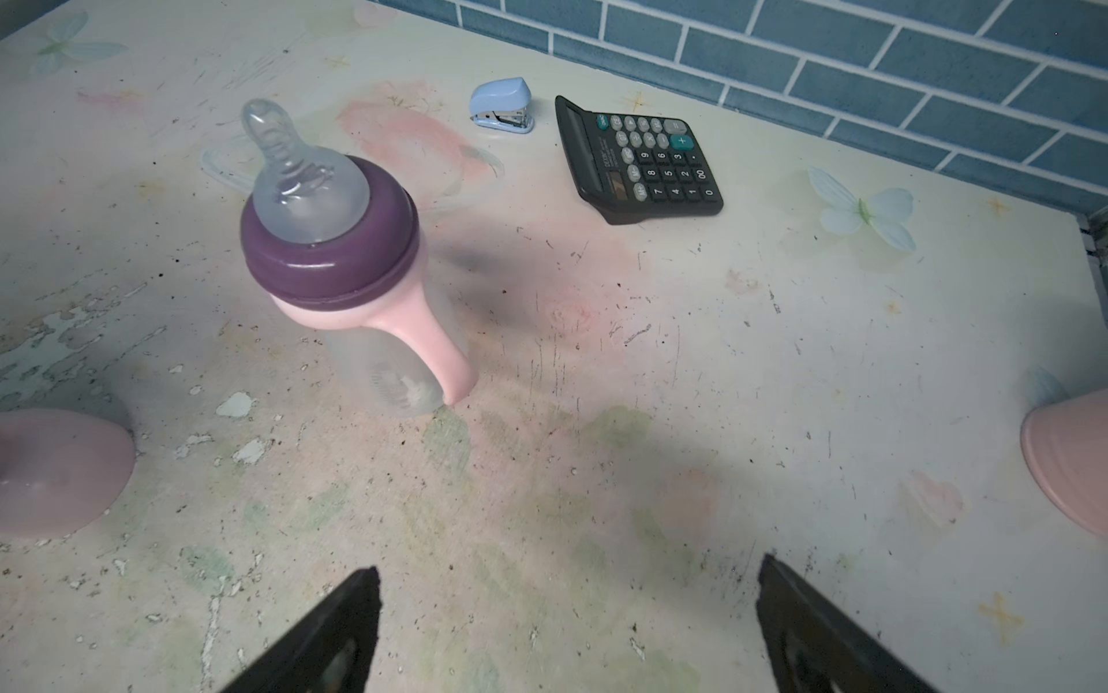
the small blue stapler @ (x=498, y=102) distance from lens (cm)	38
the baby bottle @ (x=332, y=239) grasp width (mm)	68
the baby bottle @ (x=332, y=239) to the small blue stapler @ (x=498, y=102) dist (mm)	306
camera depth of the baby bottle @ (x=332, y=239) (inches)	6
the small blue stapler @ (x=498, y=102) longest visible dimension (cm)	6
